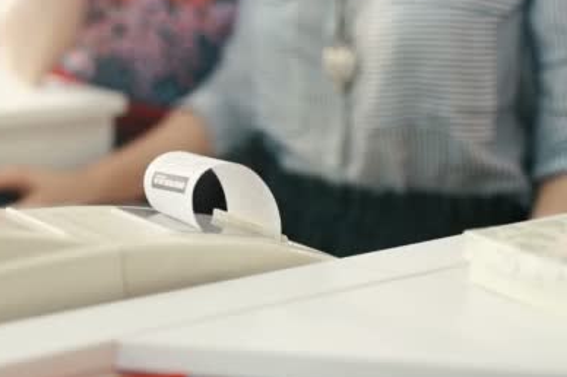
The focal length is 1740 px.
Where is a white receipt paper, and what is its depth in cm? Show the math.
Position in the image: (230, 176)
Opposite edges: (145, 174), (276, 205)
Apparent size = √((276 - 145)² + (205 - 174)²) = 135 px
Actual size ≈ 9.3 cm
Distance = focal length · actual size / apparent size = 1740 · 9.3 / 135 = 119.9 cm
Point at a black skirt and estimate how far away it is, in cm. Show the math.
Position in the image: (376, 214)
Opposite edges: (279, 208), (525, 216)
Apparent size = √((525 - 279)² + (216 - 208)²) = 246 px
Actual size ≈ 23.9 cm
Distance = focal length · actual size / apparent size = 1740 · 23.9 / 246 = 169.0 cm
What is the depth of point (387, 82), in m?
1.674
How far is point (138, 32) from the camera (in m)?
1.998
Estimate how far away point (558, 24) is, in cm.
159.1
